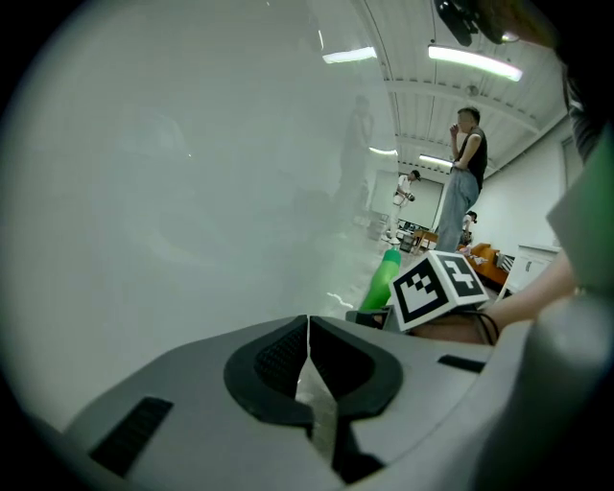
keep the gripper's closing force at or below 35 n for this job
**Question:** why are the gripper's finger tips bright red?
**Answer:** they aren't, they're black

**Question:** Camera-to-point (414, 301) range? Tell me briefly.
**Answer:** 0.125m.

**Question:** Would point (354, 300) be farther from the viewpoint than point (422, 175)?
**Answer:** No

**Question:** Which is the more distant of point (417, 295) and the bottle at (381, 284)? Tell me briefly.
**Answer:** The more distant is the bottle at (381, 284).

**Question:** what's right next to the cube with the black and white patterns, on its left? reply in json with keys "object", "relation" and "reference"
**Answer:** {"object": "green bottle-like thing", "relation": "next to", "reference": "patterned cube"}

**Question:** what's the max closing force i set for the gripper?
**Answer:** 35 n

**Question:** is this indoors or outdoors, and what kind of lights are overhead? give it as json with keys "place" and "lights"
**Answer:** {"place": "indoors", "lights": "long bright strip lights on the ceiling"}

